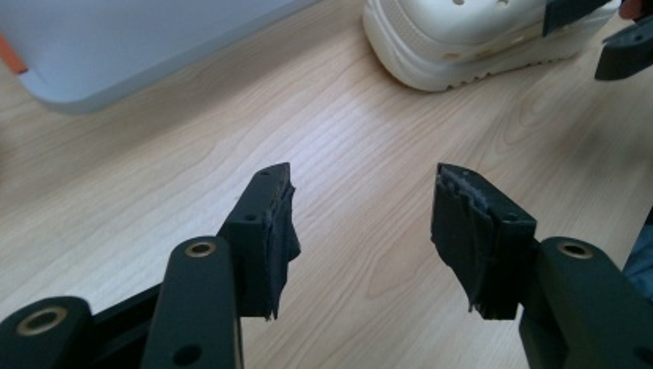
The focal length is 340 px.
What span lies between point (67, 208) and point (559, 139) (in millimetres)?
361

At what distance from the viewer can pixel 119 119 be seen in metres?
0.205

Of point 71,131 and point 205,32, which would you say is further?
point 205,32

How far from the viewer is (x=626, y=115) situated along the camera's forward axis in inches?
13.06

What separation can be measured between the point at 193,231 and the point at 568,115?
0.331 meters

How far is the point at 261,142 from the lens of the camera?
222 mm

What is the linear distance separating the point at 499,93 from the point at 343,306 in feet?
0.754

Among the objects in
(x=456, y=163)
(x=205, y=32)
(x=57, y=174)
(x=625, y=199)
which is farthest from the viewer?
(x=625, y=199)

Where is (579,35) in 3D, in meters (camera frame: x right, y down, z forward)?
(0.233, -0.137, 0.312)

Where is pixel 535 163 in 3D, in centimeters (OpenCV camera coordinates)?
(17.0, -1.7, 27.6)

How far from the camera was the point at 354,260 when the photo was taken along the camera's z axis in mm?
207

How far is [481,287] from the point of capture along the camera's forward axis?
7.7 centimetres

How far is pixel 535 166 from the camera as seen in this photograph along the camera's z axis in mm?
274

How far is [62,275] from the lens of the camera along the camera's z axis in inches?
6.59

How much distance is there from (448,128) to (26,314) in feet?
0.866

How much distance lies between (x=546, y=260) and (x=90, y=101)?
232mm

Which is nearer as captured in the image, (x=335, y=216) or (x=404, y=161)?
(x=335, y=216)

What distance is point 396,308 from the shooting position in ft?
0.662

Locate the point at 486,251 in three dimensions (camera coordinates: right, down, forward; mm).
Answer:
(35, 15, 75)

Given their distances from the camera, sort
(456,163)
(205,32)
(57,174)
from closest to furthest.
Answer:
(57,174), (205,32), (456,163)

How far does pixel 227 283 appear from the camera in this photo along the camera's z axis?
61 millimetres

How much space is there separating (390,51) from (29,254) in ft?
0.800
